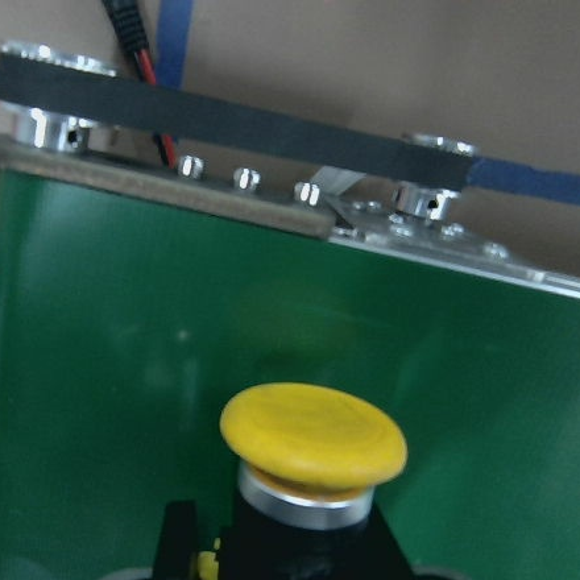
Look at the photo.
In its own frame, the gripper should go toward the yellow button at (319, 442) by 8 mm to the right and 36 mm up.
